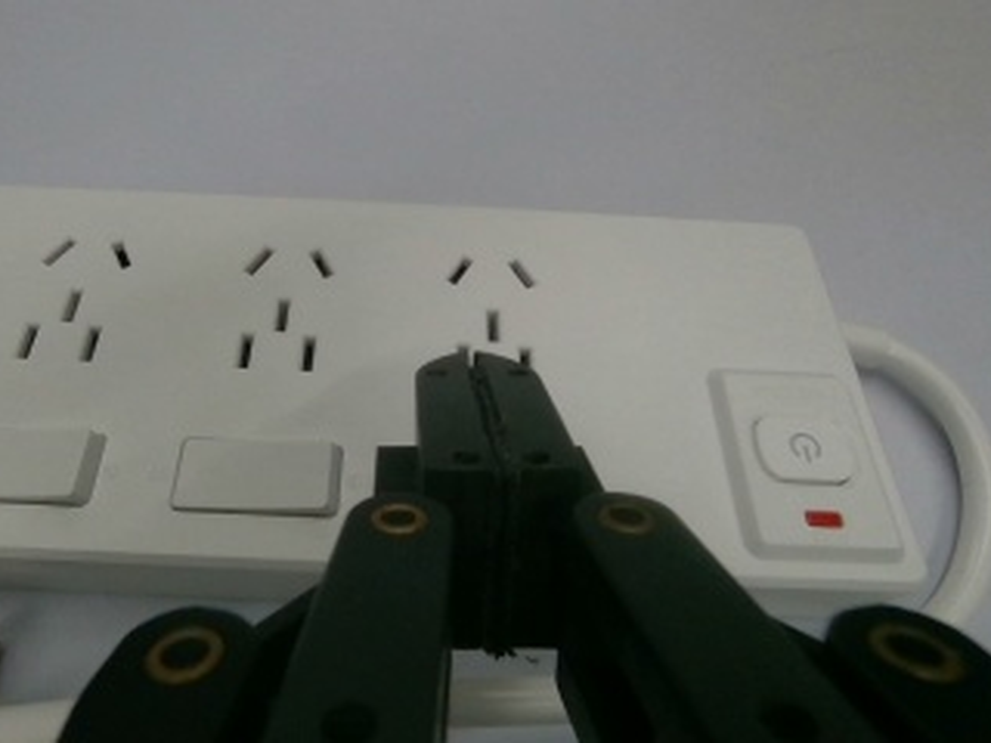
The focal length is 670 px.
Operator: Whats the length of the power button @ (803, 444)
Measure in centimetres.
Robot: 1.8 centimeters.
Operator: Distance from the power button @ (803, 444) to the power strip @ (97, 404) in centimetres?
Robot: 13.7 centimeters.
